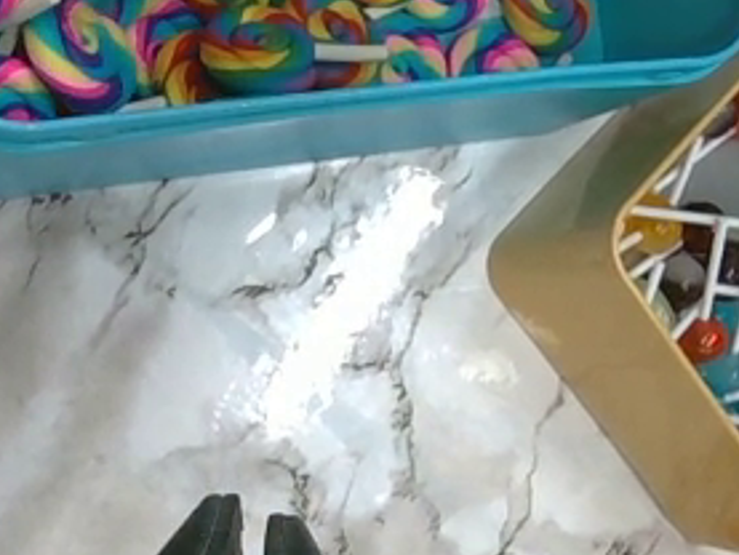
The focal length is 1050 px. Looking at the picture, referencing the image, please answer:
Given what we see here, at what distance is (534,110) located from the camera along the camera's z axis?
24.9 cm

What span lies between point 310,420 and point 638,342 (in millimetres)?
78

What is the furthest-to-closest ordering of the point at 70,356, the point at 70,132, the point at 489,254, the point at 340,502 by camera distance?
the point at 489,254
the point at 340,502
the point at 70,356
the point at 70,132

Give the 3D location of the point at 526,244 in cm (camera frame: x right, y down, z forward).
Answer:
(3.8, -0.8, 26.3)

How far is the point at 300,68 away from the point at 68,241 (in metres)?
0.063

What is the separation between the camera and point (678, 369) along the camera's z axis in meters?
0.240

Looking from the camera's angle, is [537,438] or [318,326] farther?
[537,438]

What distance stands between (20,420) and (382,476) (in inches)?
3.53

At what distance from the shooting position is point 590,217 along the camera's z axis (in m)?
0.244

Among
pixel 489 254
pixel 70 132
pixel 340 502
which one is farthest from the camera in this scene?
pixel 489 254

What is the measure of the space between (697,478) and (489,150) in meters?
0.099

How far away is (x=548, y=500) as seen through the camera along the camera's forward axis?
0.279 metres

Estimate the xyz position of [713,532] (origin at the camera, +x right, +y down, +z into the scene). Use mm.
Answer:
(92, 69, 282)

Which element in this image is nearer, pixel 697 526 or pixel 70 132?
pixel 70 132

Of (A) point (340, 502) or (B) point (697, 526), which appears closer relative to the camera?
(A) point (340, 502)

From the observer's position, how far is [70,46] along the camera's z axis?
205mm

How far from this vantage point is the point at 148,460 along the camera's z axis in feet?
0.765

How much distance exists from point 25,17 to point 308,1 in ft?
0.230

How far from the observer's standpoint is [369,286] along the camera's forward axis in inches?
10.27

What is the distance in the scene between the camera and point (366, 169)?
0.263 metres

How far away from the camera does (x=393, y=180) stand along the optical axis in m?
0.266

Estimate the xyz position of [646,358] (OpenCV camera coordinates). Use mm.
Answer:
(64, 19, 247)

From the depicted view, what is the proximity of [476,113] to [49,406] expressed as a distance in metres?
0.114
